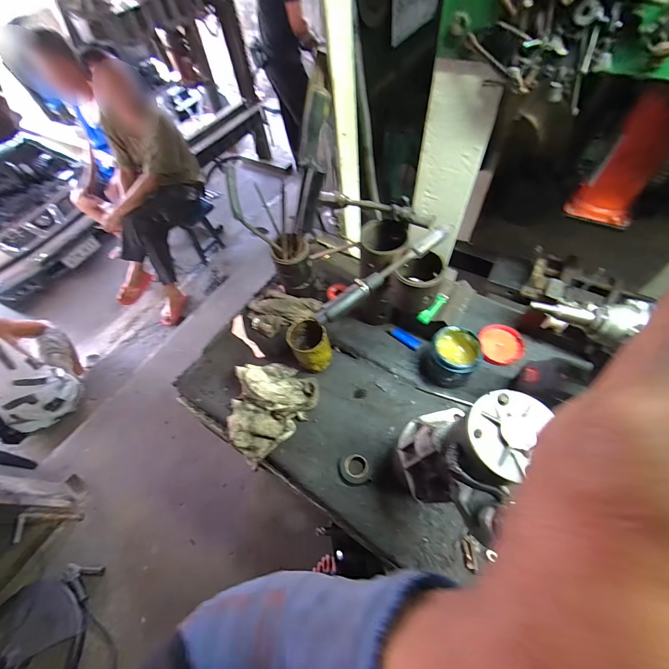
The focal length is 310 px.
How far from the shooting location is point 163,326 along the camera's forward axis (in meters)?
2.265

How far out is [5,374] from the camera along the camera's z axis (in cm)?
162.1

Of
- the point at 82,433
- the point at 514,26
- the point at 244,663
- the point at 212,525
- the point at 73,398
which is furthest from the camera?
the point at 73,398

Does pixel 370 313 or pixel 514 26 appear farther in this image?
pixel 370 313

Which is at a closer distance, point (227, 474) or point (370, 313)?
point (370, 313)

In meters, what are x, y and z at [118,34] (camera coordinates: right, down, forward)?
(-1.218, -1.691, 1.757)

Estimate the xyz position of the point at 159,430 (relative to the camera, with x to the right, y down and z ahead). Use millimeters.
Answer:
(-874, 479, 1555)

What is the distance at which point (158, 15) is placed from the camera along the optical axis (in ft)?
6.354

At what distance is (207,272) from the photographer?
2485 mm

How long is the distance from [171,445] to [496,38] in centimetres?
176.9

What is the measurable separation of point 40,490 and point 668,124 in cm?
223.3

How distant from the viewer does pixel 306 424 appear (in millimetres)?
646

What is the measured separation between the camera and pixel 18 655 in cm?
111.1

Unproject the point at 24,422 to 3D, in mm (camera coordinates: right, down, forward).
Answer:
(-1703, 482, 1708)

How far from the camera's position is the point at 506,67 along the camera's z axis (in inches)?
19.27

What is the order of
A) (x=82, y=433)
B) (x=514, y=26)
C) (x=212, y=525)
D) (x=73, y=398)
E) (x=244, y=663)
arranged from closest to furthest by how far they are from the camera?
(x=244, y=663), (x=514, y=26), (x=212, y=525), (x=82, y=433), (x=73, y=398)

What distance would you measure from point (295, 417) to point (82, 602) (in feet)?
4.528

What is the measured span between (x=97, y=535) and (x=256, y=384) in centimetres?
138.9

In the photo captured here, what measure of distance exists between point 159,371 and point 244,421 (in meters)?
1.398

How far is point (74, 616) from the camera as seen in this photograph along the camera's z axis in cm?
118.4

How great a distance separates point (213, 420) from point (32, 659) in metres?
1.364

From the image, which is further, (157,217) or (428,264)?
(157,217)

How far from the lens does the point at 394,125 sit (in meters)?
1.975
